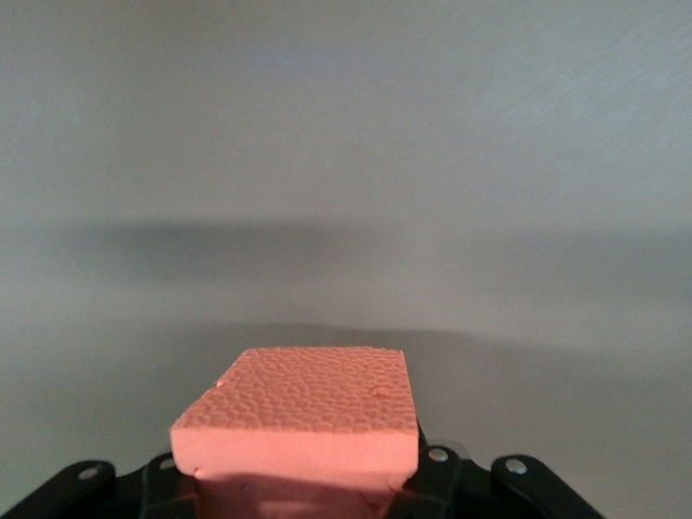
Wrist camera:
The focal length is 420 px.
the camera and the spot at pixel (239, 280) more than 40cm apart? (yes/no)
No.
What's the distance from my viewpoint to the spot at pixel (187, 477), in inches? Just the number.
4.2
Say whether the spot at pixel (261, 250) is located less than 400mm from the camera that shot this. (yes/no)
Yes.
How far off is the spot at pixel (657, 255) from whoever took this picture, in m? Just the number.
0.181
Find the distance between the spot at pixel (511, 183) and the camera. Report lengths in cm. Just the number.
18.3
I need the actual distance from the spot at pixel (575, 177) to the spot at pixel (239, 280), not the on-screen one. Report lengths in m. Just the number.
0.163
